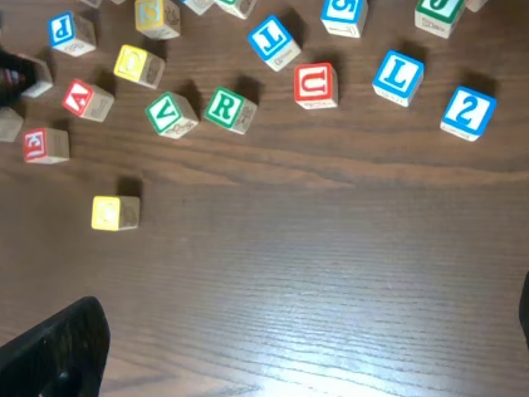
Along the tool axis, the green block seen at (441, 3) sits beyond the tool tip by 10.1 inches.
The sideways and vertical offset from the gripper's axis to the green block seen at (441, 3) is 4.1 inches to the right and 2.3 inches up.
